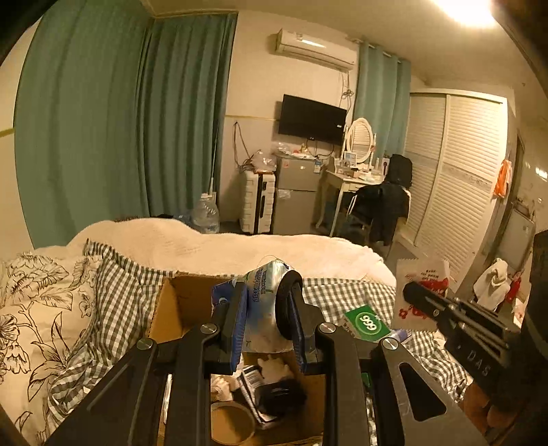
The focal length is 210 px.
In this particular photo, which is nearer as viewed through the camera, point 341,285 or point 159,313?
point 159,313

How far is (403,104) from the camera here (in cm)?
188.9

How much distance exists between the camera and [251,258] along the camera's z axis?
0.631m

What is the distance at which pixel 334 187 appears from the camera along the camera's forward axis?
6.727 ft

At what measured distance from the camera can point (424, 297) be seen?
0.409ft

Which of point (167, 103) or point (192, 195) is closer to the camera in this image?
point (167, 103)

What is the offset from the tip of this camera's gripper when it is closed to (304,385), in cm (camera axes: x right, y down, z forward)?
(6.0, 19.5, 12.8)

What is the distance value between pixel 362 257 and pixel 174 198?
2058mm

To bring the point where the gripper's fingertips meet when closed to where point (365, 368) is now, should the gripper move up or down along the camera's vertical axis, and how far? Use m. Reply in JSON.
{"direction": "down", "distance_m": 0.018}

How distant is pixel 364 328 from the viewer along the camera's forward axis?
0.353m

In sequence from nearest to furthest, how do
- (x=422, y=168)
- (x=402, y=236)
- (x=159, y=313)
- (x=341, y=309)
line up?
1. (x=159, y=313)
2. (x=341, y=309)
3. (x=422, y=168)
4. (x=402, y=236)

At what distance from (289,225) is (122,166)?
1753 millimetres

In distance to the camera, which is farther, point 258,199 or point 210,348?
point 258,199

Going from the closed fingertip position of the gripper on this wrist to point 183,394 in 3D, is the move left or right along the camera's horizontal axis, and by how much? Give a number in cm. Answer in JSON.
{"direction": "left", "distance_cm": 2.4}

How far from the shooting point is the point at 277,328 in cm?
10.3

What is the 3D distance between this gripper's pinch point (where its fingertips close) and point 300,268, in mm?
496

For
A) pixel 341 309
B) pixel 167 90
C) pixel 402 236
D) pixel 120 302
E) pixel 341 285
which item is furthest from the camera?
pixel 402 236

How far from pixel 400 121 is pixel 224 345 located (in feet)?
9.853

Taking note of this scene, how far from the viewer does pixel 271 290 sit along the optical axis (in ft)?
0.367

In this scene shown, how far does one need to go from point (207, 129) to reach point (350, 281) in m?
1.982

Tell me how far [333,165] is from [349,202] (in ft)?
1.541

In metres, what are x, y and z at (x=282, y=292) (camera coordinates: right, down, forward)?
(0.009, 0.031, 0.112)

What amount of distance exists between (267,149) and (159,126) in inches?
46.26

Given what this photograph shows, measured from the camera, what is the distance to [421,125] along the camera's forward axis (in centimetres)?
180.7

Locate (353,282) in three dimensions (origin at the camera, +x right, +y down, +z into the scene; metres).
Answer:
(0.247, 0.132, 0.548)

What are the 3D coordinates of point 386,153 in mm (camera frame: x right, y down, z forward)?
(1518, -1027, 2191)

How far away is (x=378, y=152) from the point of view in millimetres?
2153
